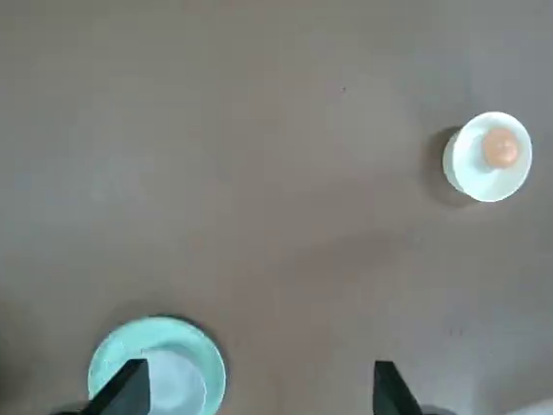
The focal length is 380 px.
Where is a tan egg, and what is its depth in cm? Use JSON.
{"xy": [500, 145], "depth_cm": 53.1}
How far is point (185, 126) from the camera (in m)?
0.50
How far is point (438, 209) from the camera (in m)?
0.57
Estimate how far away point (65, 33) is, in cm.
47.0
